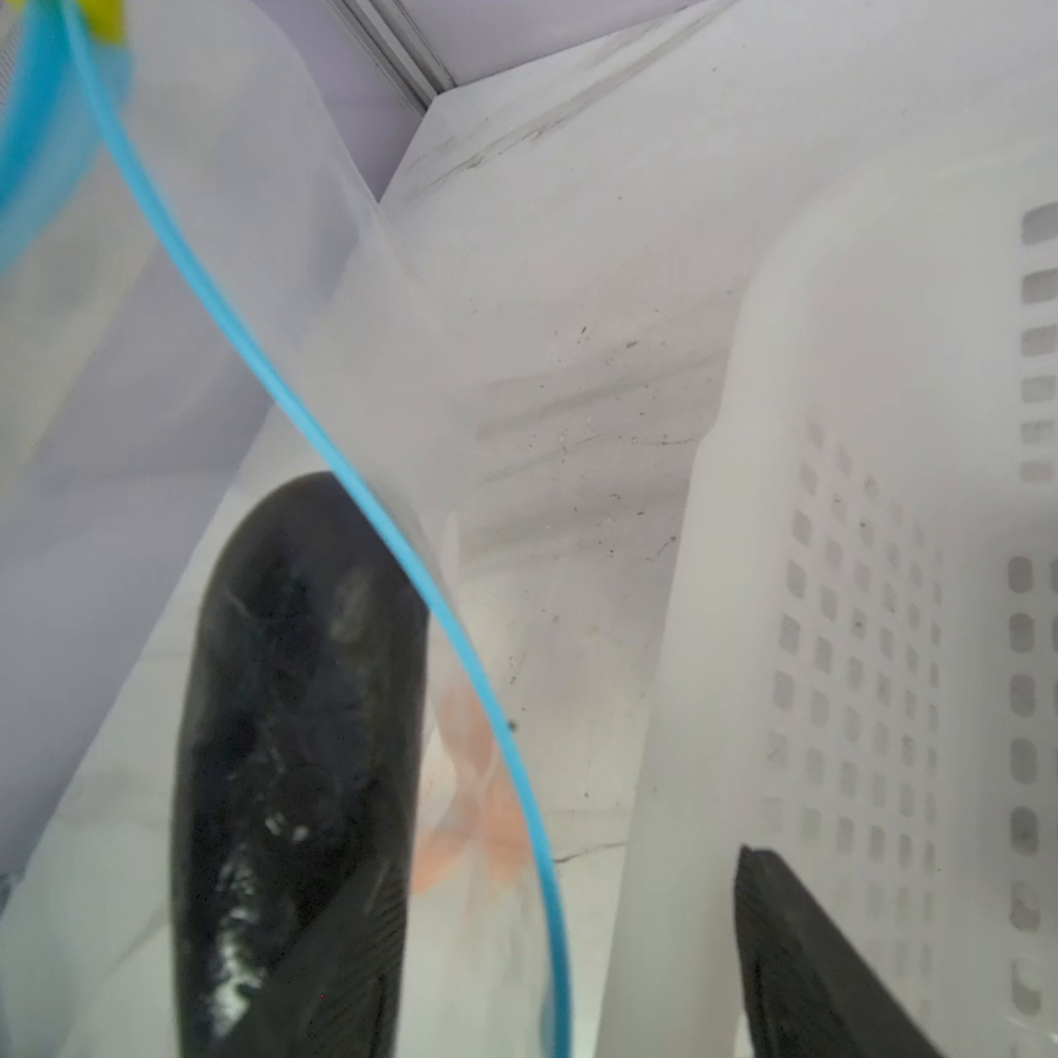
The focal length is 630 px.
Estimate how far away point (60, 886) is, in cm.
41.3
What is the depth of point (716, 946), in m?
0.10
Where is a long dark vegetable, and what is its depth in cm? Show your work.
Pixel: (300, 682)
Endpoints: (174, 781), (418, 800)
Apparent span = √((418 - 174)² + (800 - 781)²) = 245 px
Actual span ≈ 4.1 cm
Distance = focal length · actual span / apparent span = 630 · 4.1 / 245 = 10.5 cm
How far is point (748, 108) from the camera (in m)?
0.32
